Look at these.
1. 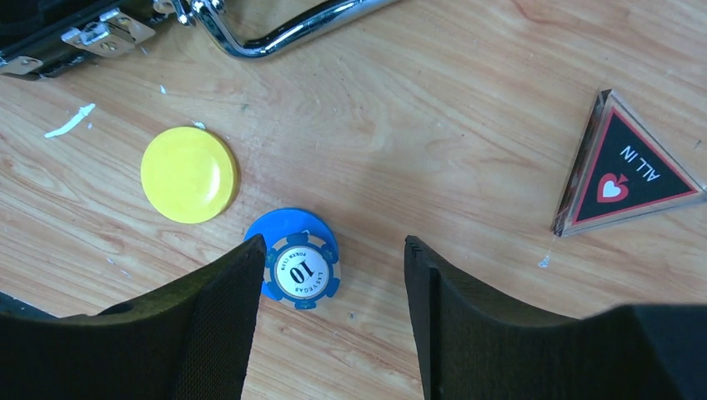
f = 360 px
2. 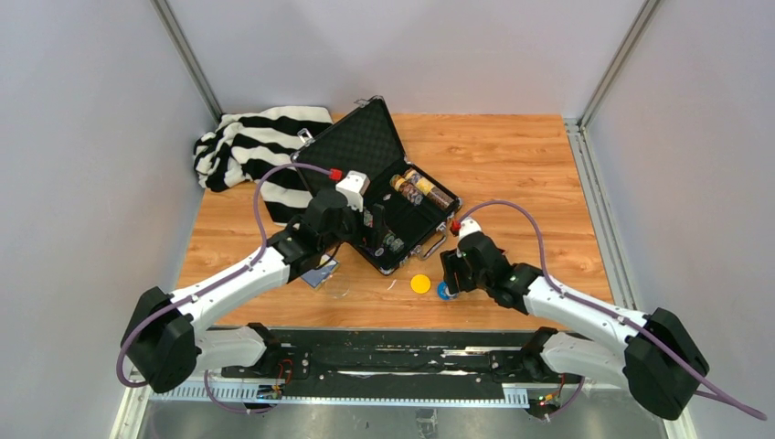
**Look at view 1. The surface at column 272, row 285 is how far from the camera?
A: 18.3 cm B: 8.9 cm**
A

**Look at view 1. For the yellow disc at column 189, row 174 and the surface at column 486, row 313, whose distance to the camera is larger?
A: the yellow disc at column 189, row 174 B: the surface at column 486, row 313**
A

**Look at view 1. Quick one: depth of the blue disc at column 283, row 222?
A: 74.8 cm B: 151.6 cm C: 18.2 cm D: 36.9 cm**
C

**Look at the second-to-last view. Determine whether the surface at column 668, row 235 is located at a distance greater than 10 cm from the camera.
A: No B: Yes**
B

